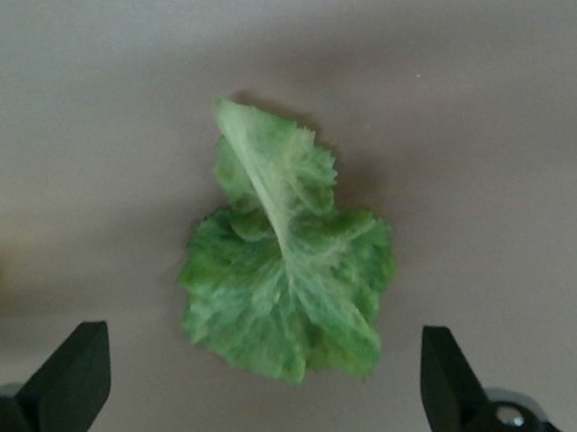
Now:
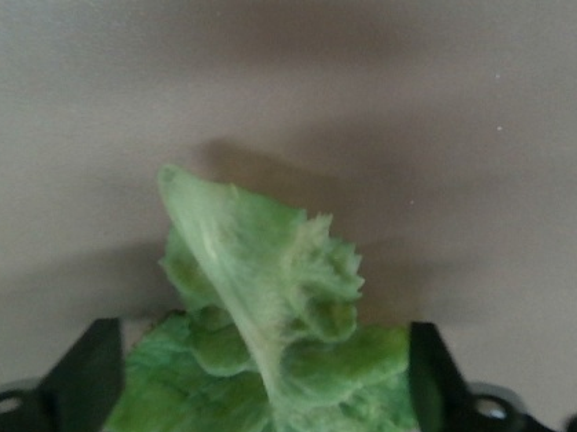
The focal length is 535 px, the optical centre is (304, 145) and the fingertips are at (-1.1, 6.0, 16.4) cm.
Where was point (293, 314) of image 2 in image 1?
[294, 194]
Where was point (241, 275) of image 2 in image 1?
[261, 163]
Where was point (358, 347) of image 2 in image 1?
[338, 222]
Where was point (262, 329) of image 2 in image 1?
[275, 201]
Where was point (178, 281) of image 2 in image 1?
[223, 180]
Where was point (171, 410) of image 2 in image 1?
[220, 272]
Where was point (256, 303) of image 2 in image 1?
[271, 182]
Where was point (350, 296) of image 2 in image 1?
[329, 183]
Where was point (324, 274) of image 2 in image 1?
[311, 167]
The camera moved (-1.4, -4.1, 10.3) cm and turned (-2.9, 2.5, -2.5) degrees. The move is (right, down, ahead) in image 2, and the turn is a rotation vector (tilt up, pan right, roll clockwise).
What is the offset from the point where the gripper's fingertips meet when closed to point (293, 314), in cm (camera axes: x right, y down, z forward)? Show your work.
In image 1: (294, 194)
Lens distortion: small
Corrected for the turn = (294, 194) rotated by (2.9, -2.5, 2.5) degrees = (269, 166)
Disparity in y = 166 − 314 = -148 px
Pixels from centre = 166 − 145 = 21 px
Depth = (focal length × move down − pixels from centre × move ahead) ÷ disparity = (535 × (-4.1) − 21 × 10.3) ÷ (-148) = (-2193.5 − 216.3) ÷ (-148) = -2409.8 ÷ (-148) = 16.3 cm
Right of the camera = (x − centre x) × depth ÷ focal length = (293 − 304) × 16.3 ÷ 535 = -0.3 cm
Down from the camera = (y − centre y) × depth ÷ focal length = (314 − 145) × 16.3 ÷ 535 = 5.1 cm
From the fingertips = (right, down, depth) − fingertips = (-0.3, 5.1, 16.3) − (-1.1, 6.0, 16.4) = (0.8, -0.9, -0.1) cm
Between the fingers? yes
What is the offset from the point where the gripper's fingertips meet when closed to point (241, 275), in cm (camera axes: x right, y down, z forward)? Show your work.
In image 1: (261, 163)
Lens distortion: small
Corrected for the turn = (261, 163) rotated by (2.9, -2.5, 2.5) degrees = (237, 134)
Disparity in y = 134 − 275 = -141 px
Pixels from centre = 134 − 145 = -11 px
Depth = (focal length × move down − pixels from centre × move ahead) ÷ disparity = (535 × (-4.1) − (-11) × 10.3) ÷ (-141) = (-2193.5 − (-113.3)) ÷ (-141) = -2080.2 ÷ (-141) = 14.8 cm
Right of the camera = (x − centre x) × depth ÷ focal length = (241 − 304) × 14.8 ÷ 535 = -1.7 cm
Down from the camera = (y − centre y) × depth ÷ focal length = (275 − 145) × 14.8 ÷ 535 = 3.6 cm
From the fingertips = (right, down, depth) − fingertips = (-1.7, 3.6, 14.8) − (-1.1, 6.0, 16.4) = (-0.6, -2.4, -1.6) cm
Between the fingers? no
